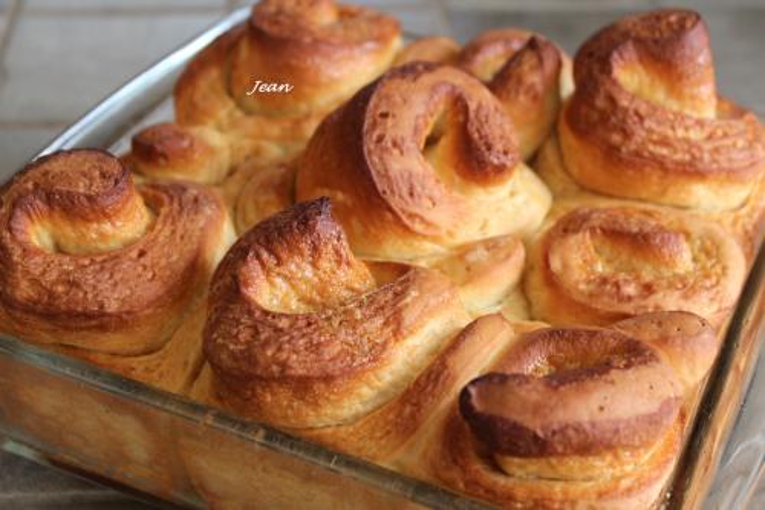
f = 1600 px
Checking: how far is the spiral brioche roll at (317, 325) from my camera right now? Roughly 50.0 centimetres
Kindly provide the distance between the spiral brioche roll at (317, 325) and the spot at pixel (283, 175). Roughly 11.5 centimetres
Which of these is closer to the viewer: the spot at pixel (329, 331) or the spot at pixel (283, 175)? The spot at pixel (329, 331)
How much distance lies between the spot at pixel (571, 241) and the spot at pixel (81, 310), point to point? Roughly 17.0 centimetres
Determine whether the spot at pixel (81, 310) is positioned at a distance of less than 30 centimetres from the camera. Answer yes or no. No
